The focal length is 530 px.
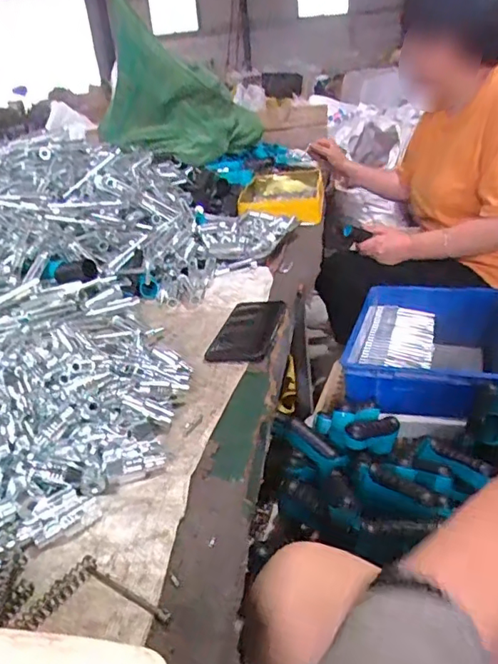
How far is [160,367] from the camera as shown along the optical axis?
61.1 cm

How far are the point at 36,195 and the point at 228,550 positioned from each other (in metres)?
0.76

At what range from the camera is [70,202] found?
3.022ft

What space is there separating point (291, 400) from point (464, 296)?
0.49m

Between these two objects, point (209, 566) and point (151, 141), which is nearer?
point (209, 566)

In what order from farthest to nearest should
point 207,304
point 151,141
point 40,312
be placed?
point 151,141
point 207,304
point 40,312

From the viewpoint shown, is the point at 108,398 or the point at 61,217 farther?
the point at 61,217

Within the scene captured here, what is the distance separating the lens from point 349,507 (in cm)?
64.6

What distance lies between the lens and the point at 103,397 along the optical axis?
0.54 m

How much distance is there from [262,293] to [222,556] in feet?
1.72

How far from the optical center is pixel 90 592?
36.7cm

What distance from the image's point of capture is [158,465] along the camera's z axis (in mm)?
472

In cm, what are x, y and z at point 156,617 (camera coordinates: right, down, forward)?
(-6.0, 18.4, 34.1)

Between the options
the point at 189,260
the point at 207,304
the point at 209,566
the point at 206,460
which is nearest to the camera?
the point at 209,566

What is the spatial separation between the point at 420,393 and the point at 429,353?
0.24 meters

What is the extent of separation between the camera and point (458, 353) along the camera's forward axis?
126.7 centimetres

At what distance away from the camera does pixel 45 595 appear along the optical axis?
1.198 ft

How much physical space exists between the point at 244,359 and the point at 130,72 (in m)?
1.27

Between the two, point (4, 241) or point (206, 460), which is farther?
point (4, 241)

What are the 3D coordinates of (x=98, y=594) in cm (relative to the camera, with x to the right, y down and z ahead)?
(-10.4, 18.1, 36.5)

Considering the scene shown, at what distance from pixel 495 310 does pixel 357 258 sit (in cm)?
35.4

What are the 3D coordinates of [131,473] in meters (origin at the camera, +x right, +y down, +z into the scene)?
(-0.103, 0.123, 0.463)

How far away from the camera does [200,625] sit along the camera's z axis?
335 millimetres
